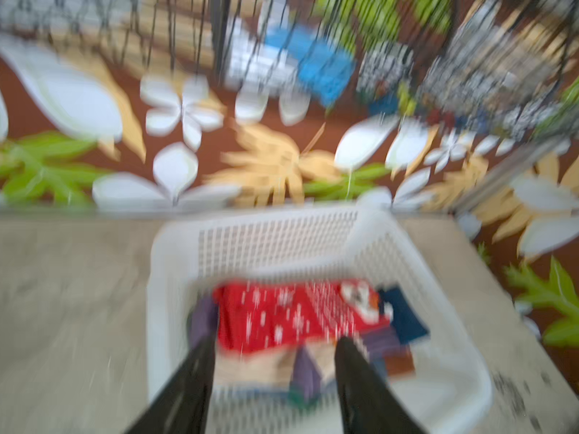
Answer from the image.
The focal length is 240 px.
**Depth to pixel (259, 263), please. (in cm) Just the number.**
37.5

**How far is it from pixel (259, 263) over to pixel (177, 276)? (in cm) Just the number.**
13.5

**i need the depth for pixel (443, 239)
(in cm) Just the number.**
59.5

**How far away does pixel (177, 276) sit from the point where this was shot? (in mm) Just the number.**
264

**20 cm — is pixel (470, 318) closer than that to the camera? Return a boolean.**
false

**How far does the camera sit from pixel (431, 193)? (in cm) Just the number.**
62.7

